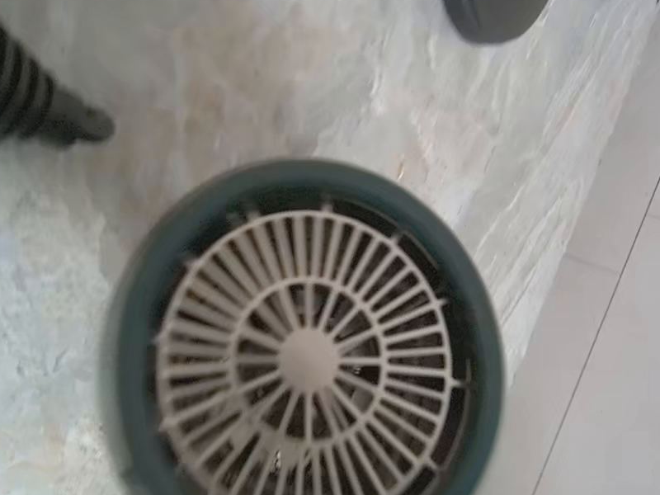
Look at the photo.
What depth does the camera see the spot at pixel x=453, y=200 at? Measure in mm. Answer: Approx. 294 mm.
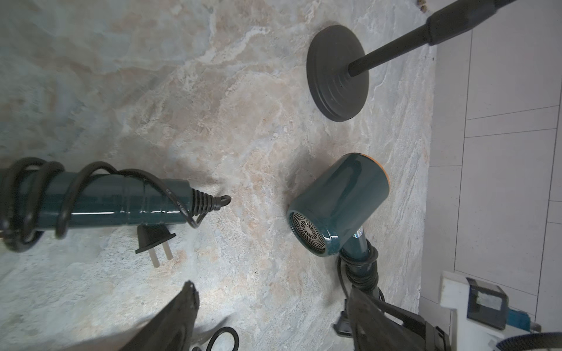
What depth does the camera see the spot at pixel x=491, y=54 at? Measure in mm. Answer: Approx. 436 mm.
